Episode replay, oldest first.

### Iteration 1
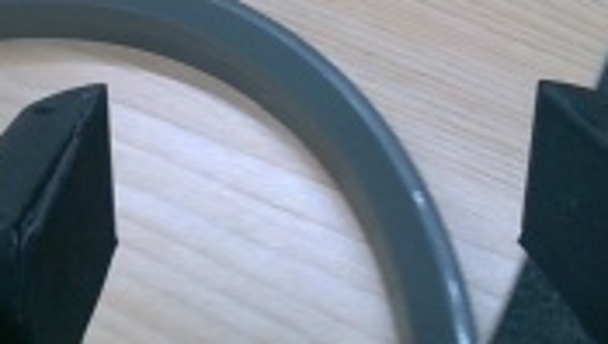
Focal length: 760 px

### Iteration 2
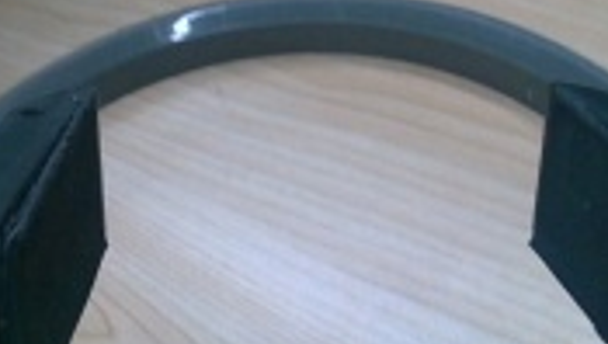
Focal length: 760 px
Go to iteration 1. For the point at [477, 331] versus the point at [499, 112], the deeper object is the point at [499, 112].

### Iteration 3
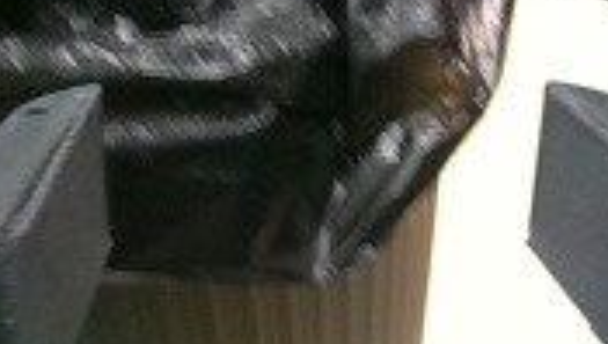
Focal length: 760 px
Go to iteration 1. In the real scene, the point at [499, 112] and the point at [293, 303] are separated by 76 millimeters, point to point.
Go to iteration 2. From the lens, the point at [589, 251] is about 94 millimeters away.
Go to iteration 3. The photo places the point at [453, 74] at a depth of 166 millimeters.
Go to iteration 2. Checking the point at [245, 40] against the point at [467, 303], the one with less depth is the point at [467, 303].
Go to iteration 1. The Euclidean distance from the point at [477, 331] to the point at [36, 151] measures 106 millimeters.
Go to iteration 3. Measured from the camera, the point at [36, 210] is 74 millimeters away.
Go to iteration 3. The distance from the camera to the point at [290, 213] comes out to 161 millimeters.
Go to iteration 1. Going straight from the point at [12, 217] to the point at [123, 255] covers 122 millimeters.
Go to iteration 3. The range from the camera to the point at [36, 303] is 75 millimeters.
